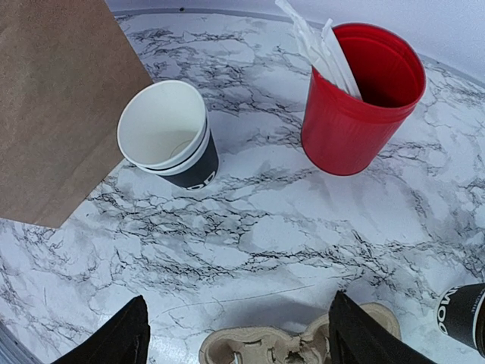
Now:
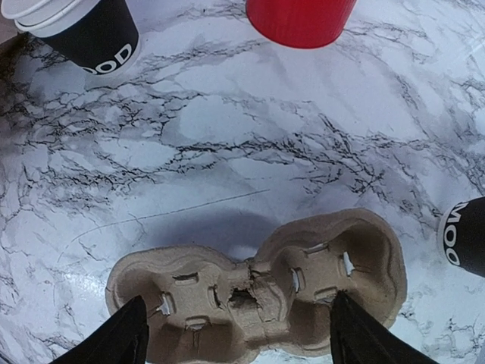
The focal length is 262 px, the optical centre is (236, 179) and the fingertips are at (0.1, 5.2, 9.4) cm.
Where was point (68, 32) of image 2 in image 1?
[181, 173]
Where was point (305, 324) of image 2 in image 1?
out of view
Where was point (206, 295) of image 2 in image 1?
[266, 354]
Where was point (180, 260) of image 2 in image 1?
[257, 334]
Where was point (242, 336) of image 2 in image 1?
out of view
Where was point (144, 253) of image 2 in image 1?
[232, 329]
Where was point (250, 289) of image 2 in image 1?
[299, 352]
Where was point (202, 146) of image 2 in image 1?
[269, 254]
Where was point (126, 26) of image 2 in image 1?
[212, 158]
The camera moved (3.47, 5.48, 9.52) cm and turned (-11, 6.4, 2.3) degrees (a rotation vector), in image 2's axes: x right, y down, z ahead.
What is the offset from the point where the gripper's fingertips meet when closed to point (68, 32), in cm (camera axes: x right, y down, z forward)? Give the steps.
Same point in image 1: (181, 173)
Lens distortion: too large to triangulate
Depth ≈ 13.8 cm
Right of the camera ≈ -11.8 cm
Down from the camera ≈ -10.3 cm
From the fingertips = (right, down, depth) − fingertips = (-11.8, -10.3, 13.8) − (0.1, 5.2, 9.4) = (-11.9, -15.5, 4.4) cm
If I closed now, would that point be between the fingertips? no
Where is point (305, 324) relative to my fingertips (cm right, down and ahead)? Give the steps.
Same point in image 1: out of view, so can't triangulate
Depth ≈ 17.0 cm
Right of the camera ≈ 5.1 cm
Down from the camera ≈ 10.7 cm
From the fingertips = (right, down, depth) − fingertips = (5.1, 10.7, 17.0) − (0.1, 5.2, 9.4) = (5.0, 5.5, 7.6) cm
If I closed now, would that point be between the fingertips? no
